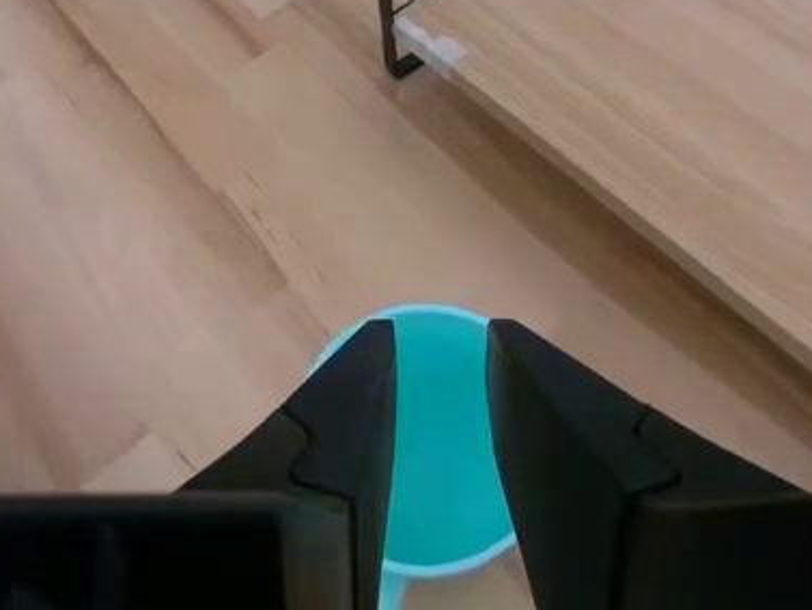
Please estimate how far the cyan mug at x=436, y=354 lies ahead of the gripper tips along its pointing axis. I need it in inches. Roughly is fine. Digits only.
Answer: 5
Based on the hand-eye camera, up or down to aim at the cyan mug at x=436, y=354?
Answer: down
